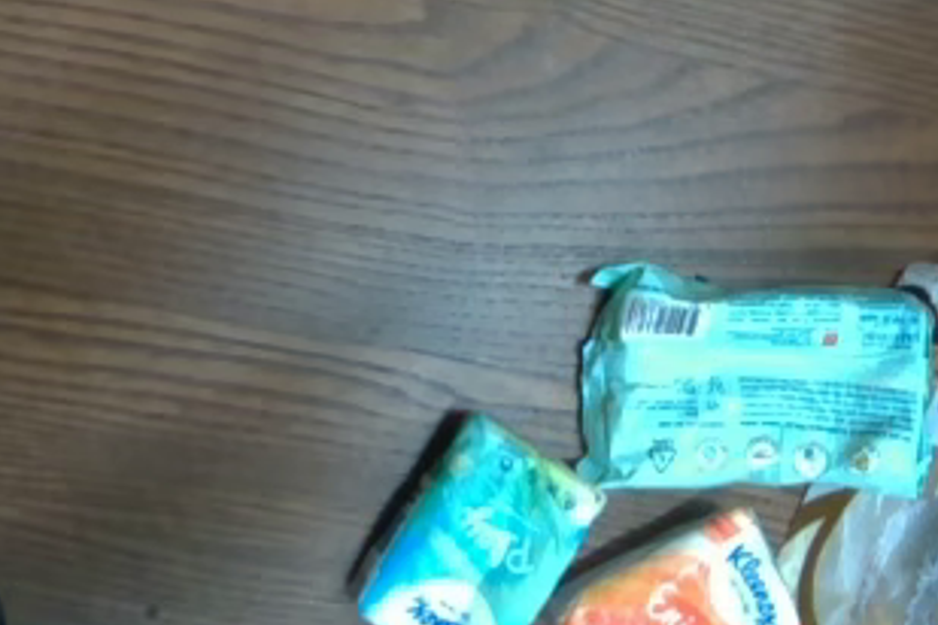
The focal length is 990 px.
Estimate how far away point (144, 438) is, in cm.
32.2
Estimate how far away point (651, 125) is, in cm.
35.5
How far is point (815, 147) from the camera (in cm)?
36.6
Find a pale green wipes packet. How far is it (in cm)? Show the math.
Pixel: (754, 386)
Edges: (584, 374), (927, 385)
Apparent size = sqrt((927 - 584)^2 + (385 - 374)^2) = 343 px
True size: about 11.5 cm
Distance from the camera = focal length * true size / apparent size = 990 * 11.5 / 343 = 33.2 cm
